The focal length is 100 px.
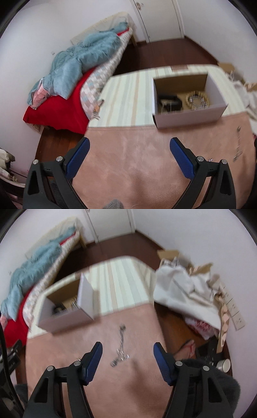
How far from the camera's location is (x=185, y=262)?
0.65 meters

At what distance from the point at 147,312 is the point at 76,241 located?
5.967 feet

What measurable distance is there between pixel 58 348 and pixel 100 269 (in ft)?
1.08

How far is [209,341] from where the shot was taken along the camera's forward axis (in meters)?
0.53

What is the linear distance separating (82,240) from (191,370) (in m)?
2.50

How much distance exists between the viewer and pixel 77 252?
1651 mm

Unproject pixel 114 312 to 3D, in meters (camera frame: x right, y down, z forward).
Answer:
(-0.034, -0.014, 0.255)

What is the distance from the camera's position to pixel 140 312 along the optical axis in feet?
0.80

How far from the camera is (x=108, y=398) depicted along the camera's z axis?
16.4cm

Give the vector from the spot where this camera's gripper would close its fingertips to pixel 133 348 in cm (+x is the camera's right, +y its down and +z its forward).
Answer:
(1.3, 3.0, 7.9)

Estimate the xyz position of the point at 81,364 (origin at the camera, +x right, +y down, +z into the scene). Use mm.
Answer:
(-40, 40, 73)

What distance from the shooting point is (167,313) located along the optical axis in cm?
69.0

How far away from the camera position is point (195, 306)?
47.6 centimetres

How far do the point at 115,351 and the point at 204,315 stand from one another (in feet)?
1.68

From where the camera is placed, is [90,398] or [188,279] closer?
[90,398]

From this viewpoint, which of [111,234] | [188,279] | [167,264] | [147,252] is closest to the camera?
[188,279]

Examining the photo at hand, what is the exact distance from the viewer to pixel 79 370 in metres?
0.07

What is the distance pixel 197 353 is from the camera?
1.692 ft

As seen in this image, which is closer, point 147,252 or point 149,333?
point 149,333

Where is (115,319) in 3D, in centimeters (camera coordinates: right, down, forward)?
(-3.0, 0.4, 24.7)

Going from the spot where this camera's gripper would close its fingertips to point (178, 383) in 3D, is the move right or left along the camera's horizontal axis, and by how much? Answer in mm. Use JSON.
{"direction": "right", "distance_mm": 34}

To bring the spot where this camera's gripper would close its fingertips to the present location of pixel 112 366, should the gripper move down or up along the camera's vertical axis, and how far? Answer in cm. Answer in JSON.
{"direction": "down", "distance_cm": 7.0}

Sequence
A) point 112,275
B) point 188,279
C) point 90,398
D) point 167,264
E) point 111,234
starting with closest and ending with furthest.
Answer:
point 90,398
point 112,275
point 188,279
point 167,264
point 111,234

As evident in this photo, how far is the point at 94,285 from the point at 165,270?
526 millimetres

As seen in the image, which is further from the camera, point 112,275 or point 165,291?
point 165,291

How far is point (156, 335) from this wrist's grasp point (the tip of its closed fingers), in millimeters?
104

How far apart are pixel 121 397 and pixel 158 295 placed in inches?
25.93
